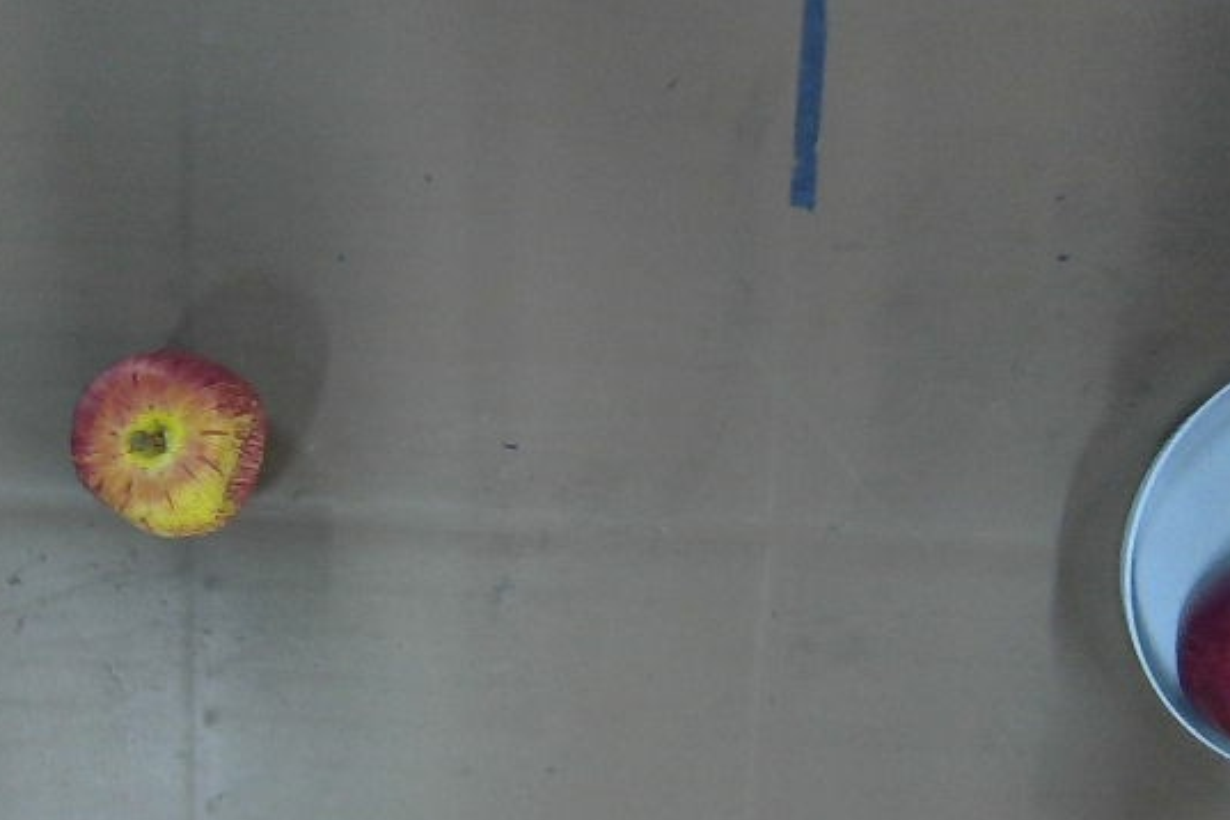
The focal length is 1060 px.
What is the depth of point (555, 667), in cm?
45.7
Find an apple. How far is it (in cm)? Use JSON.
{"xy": [170, 431], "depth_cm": 38.5}
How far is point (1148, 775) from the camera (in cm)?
46.5
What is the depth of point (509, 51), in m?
0.422
